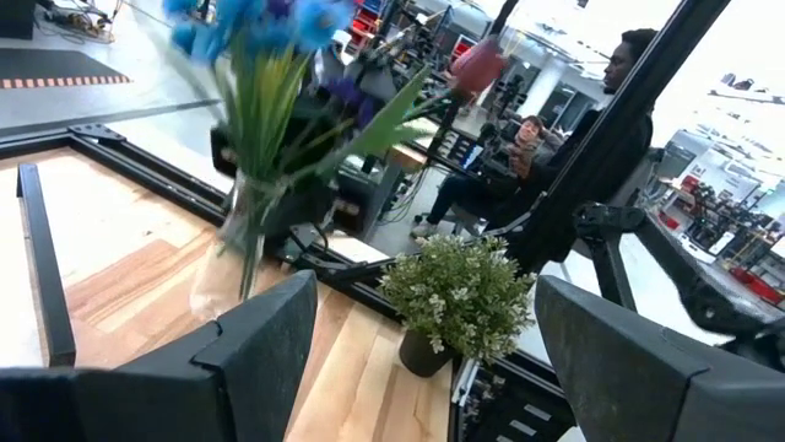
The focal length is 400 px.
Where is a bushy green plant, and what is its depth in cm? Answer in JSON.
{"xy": [454, 289], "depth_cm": 48.5}
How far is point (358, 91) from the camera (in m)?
0.421
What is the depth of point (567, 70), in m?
4.269
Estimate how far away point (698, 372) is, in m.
0.059
